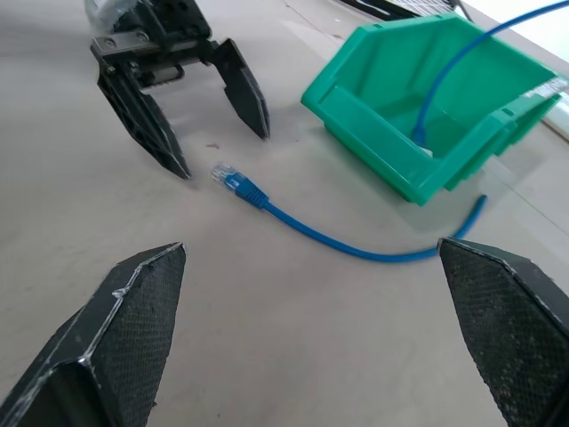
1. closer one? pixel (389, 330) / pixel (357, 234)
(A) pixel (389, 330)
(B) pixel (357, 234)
(A)
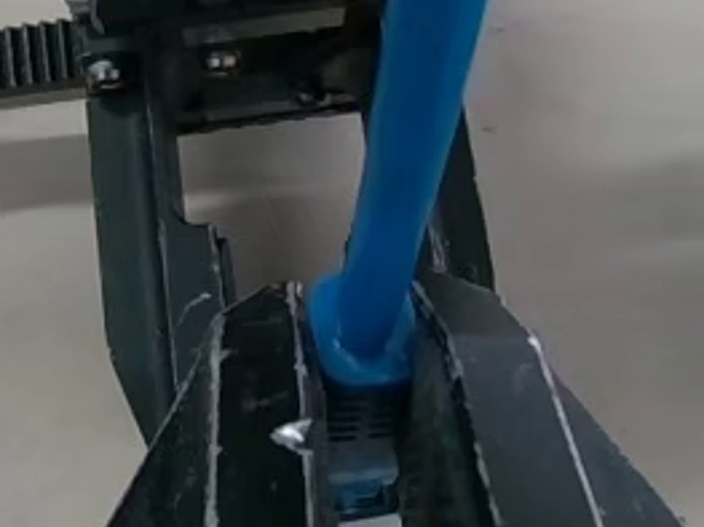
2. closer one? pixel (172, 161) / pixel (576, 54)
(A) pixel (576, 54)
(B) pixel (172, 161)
(B)
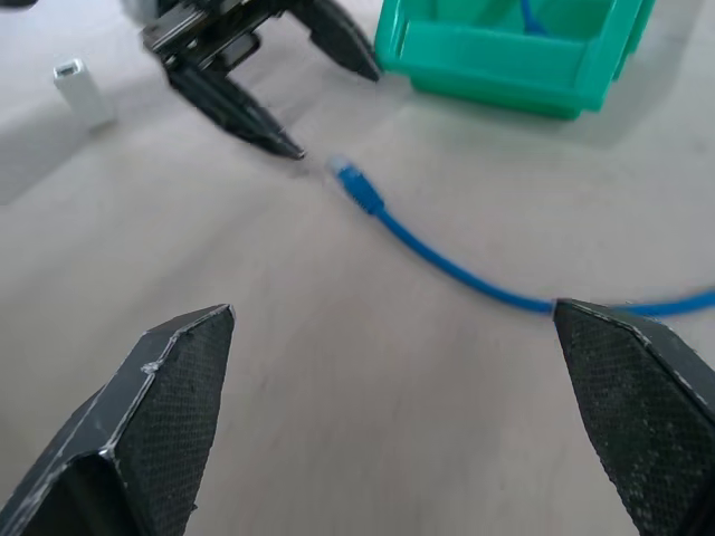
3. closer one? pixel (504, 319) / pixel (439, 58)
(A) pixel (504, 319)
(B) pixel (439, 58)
(A)
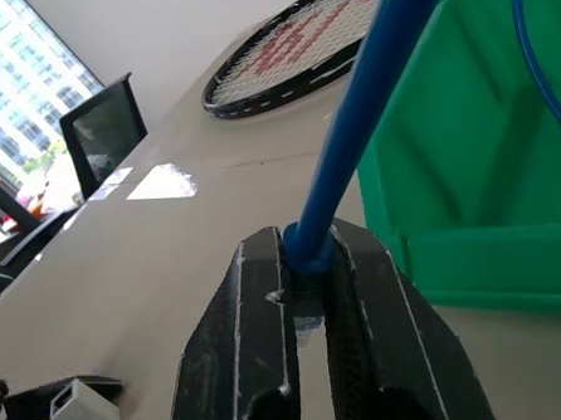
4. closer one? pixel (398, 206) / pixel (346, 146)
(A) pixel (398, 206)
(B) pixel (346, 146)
(B)
